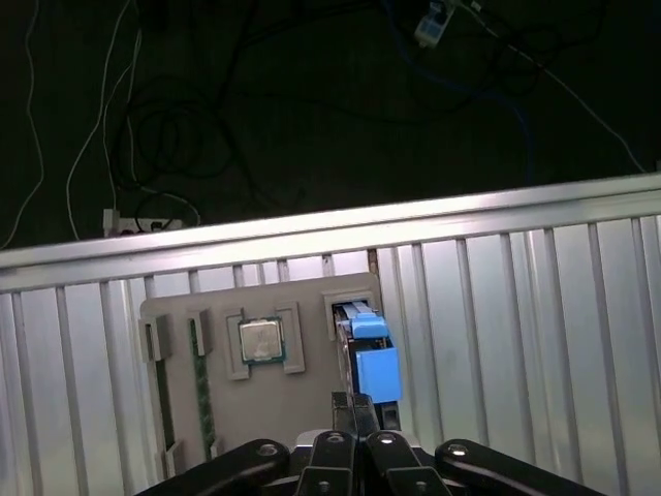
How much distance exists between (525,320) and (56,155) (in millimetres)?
1357

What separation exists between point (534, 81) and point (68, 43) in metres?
1.40

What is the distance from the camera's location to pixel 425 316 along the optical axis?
1.191 ft

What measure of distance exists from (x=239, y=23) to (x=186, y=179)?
1.594ft

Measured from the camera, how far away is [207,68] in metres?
1.20

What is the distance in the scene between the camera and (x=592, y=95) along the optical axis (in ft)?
3.98

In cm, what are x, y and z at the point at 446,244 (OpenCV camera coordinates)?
(10.3, -0.8, 36.3)

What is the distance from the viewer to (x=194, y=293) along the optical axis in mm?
354

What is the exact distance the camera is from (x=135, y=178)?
1.21m

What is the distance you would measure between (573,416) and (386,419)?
0.830 ft

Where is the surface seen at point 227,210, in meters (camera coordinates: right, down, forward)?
(-0.303, -0.127, 1.203)

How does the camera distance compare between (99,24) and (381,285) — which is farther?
(99,24)

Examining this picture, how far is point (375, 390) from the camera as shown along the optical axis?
7.92 inches

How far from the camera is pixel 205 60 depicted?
3.939 ft

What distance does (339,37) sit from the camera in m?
1.20

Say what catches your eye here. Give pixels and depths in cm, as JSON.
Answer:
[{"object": "disk", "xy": [371, 350], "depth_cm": 20.3}]

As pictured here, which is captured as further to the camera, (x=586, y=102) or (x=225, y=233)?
(x=586, y=102)
